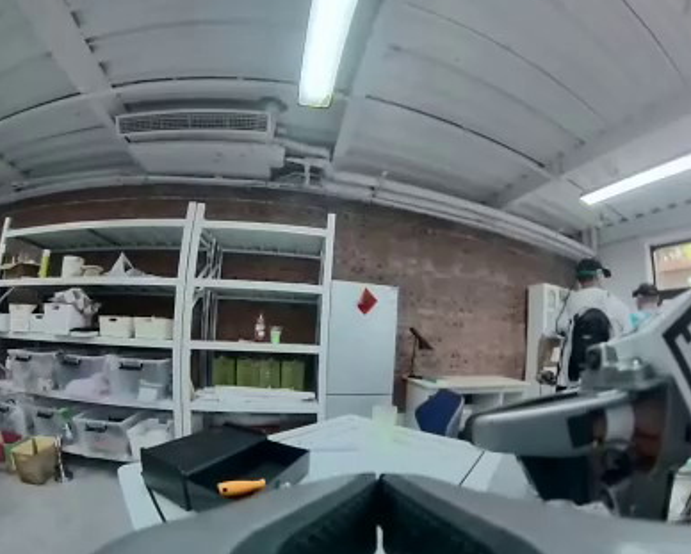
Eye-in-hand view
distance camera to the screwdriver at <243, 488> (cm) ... 37.7
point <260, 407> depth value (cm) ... 166.8
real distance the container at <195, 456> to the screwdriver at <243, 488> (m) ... 0.115
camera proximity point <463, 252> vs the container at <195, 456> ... container at <195, 456>
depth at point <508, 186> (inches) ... 110.3
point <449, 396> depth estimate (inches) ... 53.5
